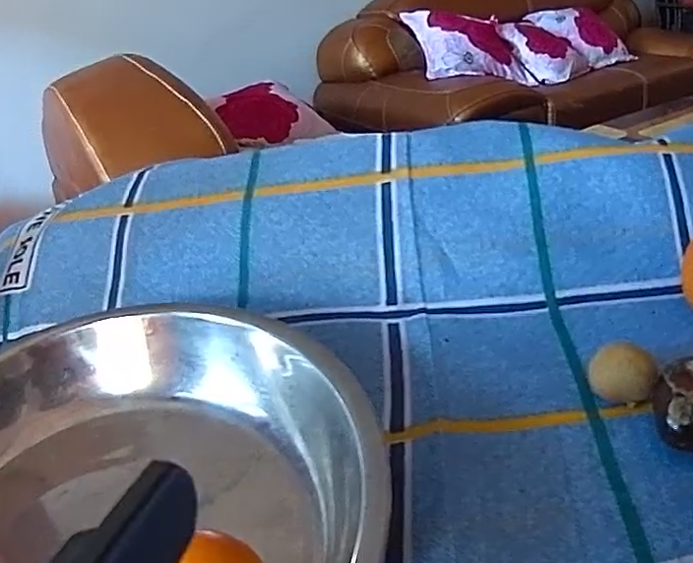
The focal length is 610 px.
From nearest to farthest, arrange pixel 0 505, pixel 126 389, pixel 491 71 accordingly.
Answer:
1. pixel 0 505
2. pixel 126 389
3. pixel 491 71

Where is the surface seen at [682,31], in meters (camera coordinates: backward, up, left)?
(-3.184, 1.644, -2.089)

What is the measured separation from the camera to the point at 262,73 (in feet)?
8.132

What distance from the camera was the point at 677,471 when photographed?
7.10 inches

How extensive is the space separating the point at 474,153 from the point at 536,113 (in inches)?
75.98

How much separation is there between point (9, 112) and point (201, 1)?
881mm

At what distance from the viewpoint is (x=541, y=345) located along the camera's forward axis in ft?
0.847

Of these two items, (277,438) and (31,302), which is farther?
(31,302)

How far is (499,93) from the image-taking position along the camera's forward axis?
6.566 ft

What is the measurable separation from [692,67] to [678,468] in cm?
312.6

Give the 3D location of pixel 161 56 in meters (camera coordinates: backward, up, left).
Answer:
(-2.236, 0.893, 0.765)

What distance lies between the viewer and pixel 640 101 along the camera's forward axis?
7.743 feet

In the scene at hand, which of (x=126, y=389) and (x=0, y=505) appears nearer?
(x=0, y=505)

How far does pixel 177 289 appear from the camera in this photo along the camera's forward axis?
320 millimetres

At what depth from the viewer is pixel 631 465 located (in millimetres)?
189

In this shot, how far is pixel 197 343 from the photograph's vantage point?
10.21 inches

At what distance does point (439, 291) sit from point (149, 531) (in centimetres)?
22.1

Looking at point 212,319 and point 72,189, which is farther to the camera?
point 72,189

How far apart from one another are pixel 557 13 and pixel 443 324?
2854 mm

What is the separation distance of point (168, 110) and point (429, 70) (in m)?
1.326

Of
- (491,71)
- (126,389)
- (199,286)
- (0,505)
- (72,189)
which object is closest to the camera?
(0,505)

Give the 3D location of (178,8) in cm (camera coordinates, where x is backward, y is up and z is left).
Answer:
(-220.1, 109.0, 71.0)

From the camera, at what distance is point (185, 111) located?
1198 millimetres
